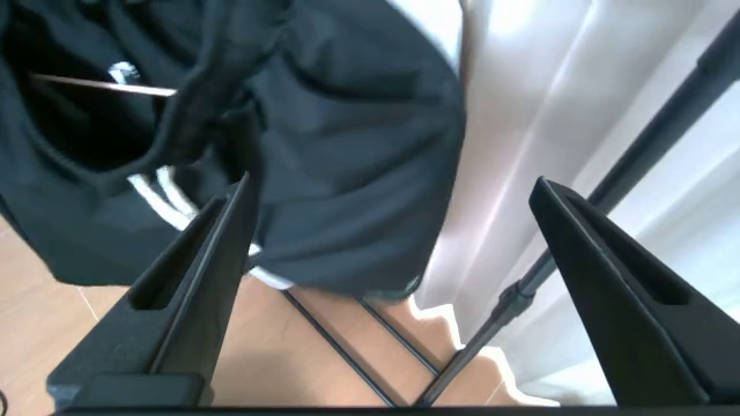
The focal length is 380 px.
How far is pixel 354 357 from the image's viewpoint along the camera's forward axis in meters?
1.173

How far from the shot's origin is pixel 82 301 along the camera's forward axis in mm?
1284

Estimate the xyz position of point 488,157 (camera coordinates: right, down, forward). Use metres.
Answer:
(0.210, -0.087, 0.640)

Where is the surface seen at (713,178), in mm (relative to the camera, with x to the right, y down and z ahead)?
(405, -34, 427)

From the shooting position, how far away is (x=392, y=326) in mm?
1234

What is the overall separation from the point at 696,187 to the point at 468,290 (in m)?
0.649

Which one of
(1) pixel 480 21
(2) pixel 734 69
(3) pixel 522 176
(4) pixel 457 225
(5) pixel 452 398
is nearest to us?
(2) pixel 734 69

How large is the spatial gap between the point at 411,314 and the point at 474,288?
13.45 inches

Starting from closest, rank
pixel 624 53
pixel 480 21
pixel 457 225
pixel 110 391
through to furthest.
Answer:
pixel 110 391 → pixel 624 53 → pixel 480 21 → pixel 457 225

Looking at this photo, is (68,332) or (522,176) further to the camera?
(68,332)

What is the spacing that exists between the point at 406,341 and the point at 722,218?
0.927 m

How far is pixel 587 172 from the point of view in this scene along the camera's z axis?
481 mm

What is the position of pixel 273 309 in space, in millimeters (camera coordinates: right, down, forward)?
(-319, 346, 1270)

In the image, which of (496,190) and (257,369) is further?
(257,369)

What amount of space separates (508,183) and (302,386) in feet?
2.833

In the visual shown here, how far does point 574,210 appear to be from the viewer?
0.378 ft

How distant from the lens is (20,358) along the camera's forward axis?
1.166m

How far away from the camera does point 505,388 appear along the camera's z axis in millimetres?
1134

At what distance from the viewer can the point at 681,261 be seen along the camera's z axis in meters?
0.494

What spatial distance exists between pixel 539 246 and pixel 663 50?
36.6 centimetres

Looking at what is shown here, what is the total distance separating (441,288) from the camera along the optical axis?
3.599ft

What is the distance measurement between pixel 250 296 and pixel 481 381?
2.654 feet
